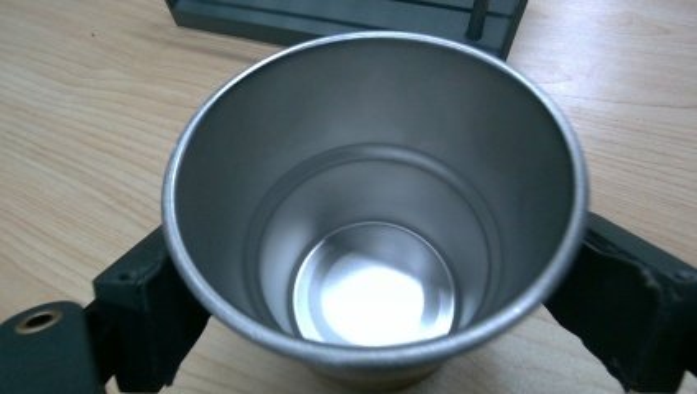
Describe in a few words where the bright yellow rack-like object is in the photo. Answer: At the top, but it's dark, not yellow.
The cup @ <373, 204> is how far from the camera? A rough figure will do. Answer: 116mm.
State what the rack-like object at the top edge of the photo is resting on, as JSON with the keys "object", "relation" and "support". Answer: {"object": "rack-like object", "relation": "on", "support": "wooden table"}
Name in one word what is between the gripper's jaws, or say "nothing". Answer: Cup
